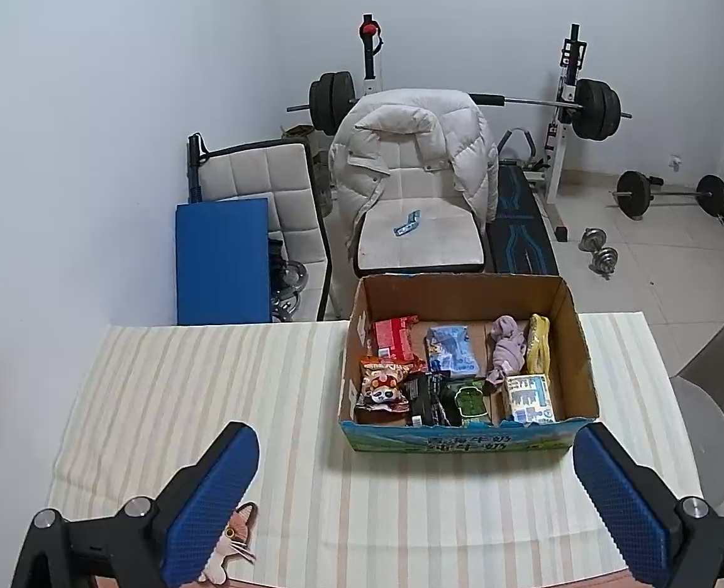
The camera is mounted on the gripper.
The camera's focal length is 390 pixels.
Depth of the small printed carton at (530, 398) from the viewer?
Somewhere near 464 mm.
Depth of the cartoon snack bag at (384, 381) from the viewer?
Somewhere near 524 mm.
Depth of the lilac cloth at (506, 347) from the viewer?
Somewhere near 530 mm.
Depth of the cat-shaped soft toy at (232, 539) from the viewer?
Somewhere near 441 mm.
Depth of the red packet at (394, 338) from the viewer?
Somewhere near 580 mm.
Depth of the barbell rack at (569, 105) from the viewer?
Somewhere near 1419 mm.
